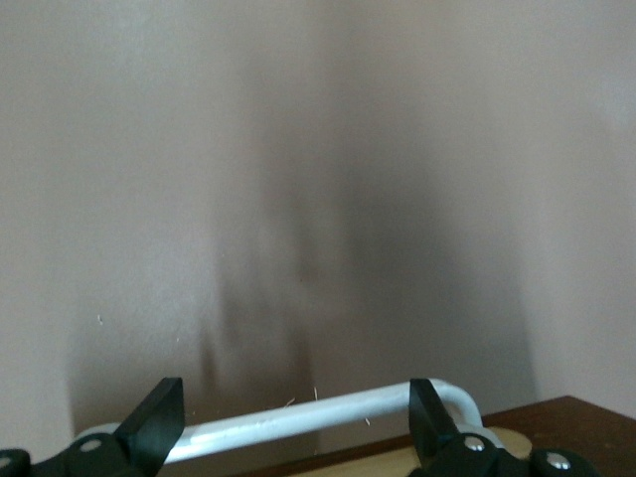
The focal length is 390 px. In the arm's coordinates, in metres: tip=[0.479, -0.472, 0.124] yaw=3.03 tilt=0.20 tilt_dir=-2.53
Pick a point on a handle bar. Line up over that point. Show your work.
Handle bar: pixel (318, 417)
Spot straight below the gripper: (282, 331)
Error right in the picture ≈ 0.008 m
Error up in the picture ≈ -0.010 m
Picture right, in the arm's axes = (cos(yaw), sin(yaw)) = (cos(3.03), sin(3.03)) = (-0.994, 0.111)
Picture up, in the arm's axes = (-sin(yaw), cos(yaw)) = (-0.111, -0.994)
Move = error right * picture right + error up * picture up = 0.008 * (-0.994, 0.111) + (-0.010) * (-0.111, -0.994) = (-0.007, 0.011) m
New position = tip + move = (0.479, -0.472) + (-0.007, 0.011) = (0.472, -0.461) m
Length of the move = sqrt((-0.007)^2 + 0.011^2) = 0.013 m
Already lined up (within 0.02 m)? 0.013 < 0.02, so yes
